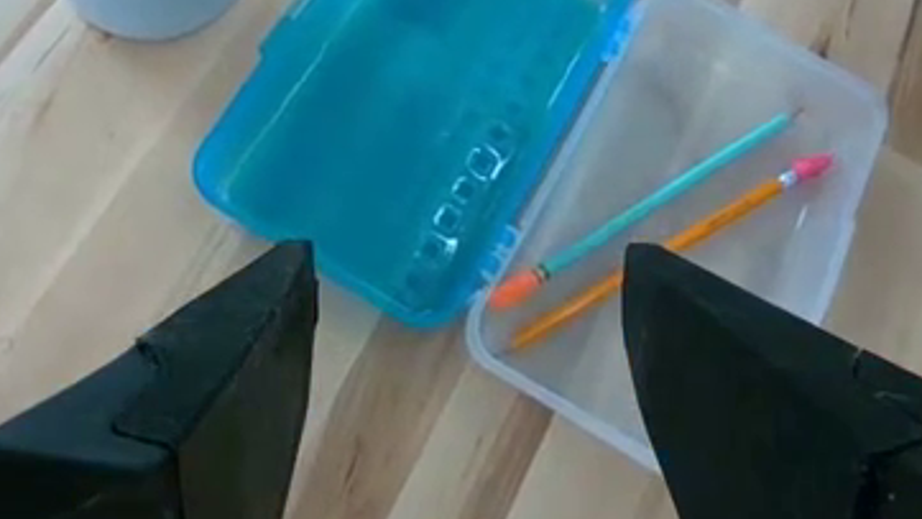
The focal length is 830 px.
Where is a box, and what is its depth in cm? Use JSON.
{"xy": [481, 98], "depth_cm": 41.5}
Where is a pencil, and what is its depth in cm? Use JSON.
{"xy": [808, 167], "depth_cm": 40.3}
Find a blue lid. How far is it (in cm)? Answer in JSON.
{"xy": [379, 147], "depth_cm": 39.9}
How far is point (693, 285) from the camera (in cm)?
9.1
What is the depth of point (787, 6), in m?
0.46
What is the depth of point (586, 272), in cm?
38.6
